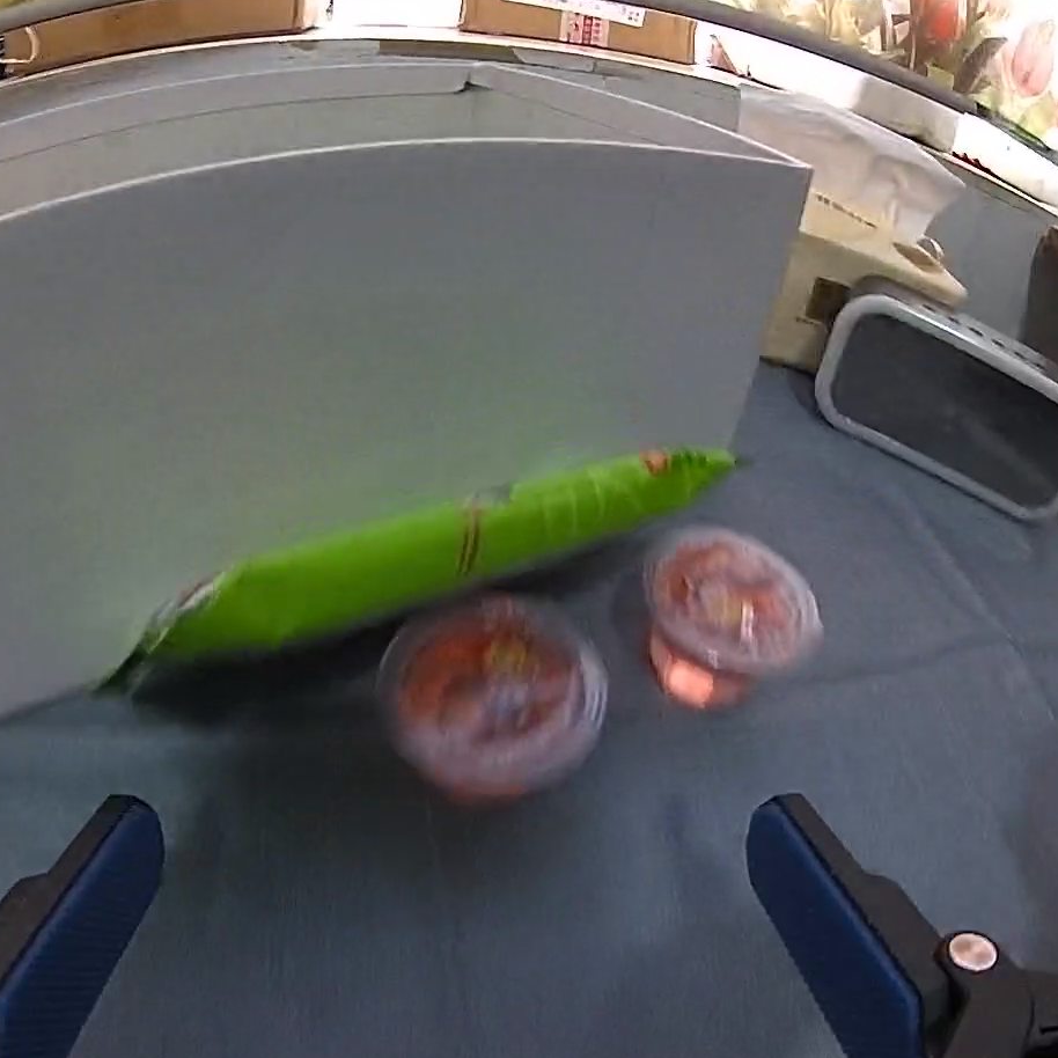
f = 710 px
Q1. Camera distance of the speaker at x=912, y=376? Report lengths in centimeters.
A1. 25.3 cm

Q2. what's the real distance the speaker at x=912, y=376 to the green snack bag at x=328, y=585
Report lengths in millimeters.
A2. 271 mm

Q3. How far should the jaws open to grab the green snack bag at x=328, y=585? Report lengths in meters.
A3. 0.016 m

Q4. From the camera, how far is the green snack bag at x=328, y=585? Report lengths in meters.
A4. 0.119 m

